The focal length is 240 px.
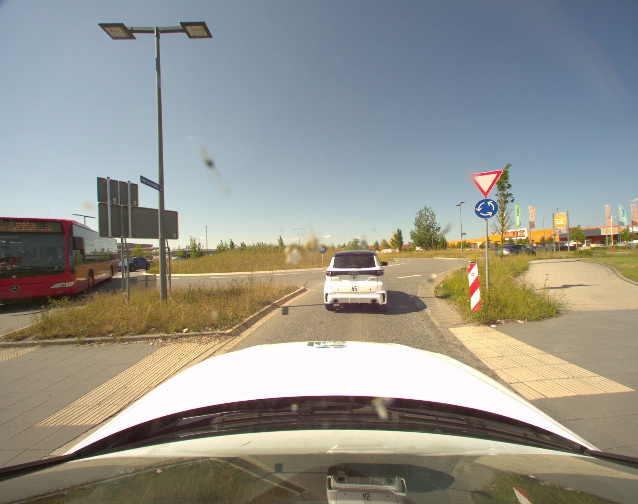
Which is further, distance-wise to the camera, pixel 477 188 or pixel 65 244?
pixel 65 244

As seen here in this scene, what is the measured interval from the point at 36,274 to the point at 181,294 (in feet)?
19.1

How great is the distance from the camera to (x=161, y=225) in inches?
287

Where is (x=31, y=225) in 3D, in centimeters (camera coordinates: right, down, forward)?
(-980, -83, 801)

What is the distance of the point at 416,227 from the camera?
5671cm

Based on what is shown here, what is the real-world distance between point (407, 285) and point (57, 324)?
9.35 m

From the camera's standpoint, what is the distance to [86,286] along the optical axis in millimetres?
9523

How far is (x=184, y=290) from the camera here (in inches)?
269

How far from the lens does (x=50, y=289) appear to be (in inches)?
318

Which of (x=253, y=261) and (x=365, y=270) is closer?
(x=365, y=270)

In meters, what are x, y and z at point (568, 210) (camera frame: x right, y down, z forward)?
(41.84, -6.71, 40.71)

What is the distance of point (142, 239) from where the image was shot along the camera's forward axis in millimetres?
6906

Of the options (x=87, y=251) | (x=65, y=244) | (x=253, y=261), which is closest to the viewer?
(x=65, y=244)

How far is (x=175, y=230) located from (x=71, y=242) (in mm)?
4271

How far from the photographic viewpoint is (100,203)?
6168mm

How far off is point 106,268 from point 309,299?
13.5m

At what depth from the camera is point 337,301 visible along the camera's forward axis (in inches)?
218

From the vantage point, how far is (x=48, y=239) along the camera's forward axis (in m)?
8.28

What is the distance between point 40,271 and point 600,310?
50.5 feet

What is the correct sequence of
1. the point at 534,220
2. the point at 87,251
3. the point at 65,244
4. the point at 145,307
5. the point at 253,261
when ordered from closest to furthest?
the point at 145,307 < the point at 65,244 < the point at 87,251 < the point at 253,261 < the point at 534,220

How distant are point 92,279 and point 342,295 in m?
11.8

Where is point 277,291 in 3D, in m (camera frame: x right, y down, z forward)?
(-1.46, 1.27, 7.61)

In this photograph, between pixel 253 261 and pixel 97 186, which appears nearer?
pixel 97 186
